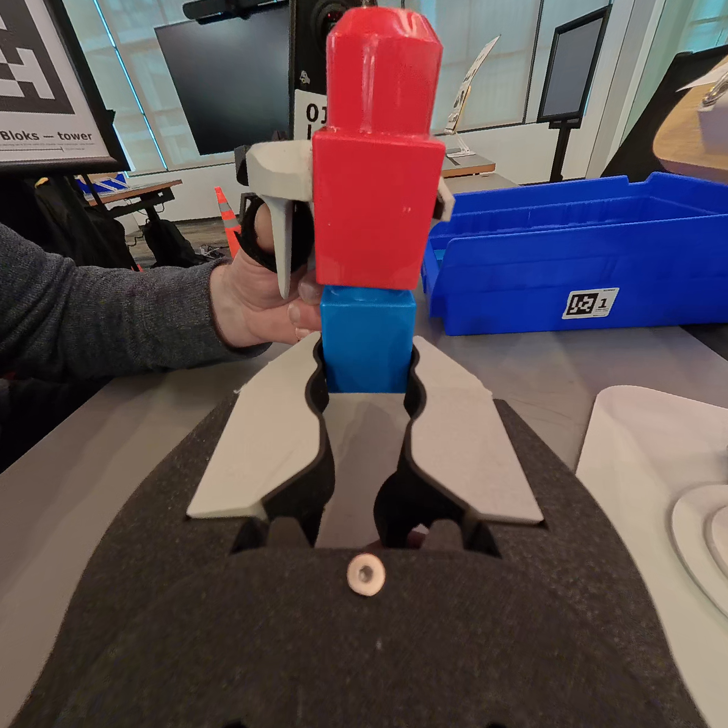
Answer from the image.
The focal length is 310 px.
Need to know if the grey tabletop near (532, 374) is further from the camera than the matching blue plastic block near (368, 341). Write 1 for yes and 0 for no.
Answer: 1
